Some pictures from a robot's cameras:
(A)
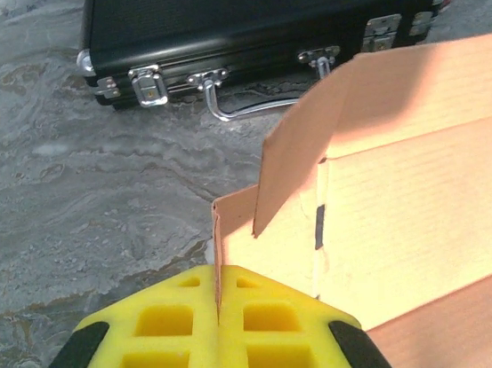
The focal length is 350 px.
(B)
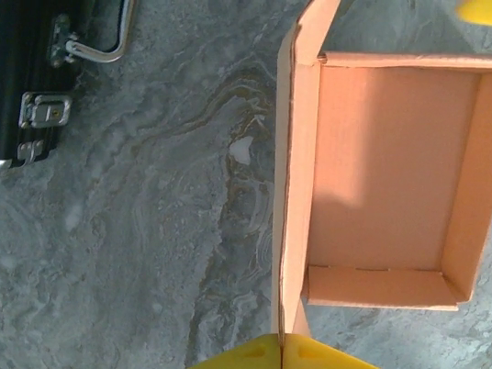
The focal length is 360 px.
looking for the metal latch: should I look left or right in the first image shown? left
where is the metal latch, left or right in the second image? left
